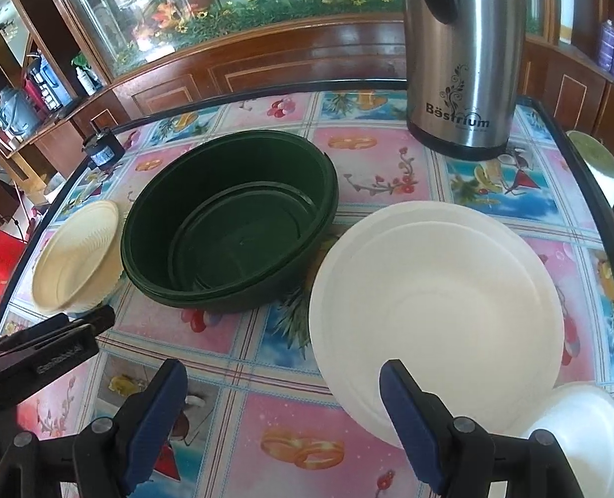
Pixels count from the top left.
I'd like the distance from the camera to the spot at (446, 215).
=> 184 mm
I'd like the distance from the camera to the spot at (471, 390).
=> 160 mm
I'd like the distance from the camera to the spot at (157, 110).
=> 1151 mm
I'd like the distance from the camera to the spot at (364, 67).
=> 931 mm
I'd like the distance from the camera to the spot at (50, 343).
=> 112 mm
I'd like the distance from the camera to the spot at (175, 487).
=> 149 mm
Tell me the distance from the viewpoint to the spot at (93, 297).
=> 231 mm
Not the pixel distance, the real one: how far is the spot at (93, 297) from the spot at (50, 343)?
=> 136 mm
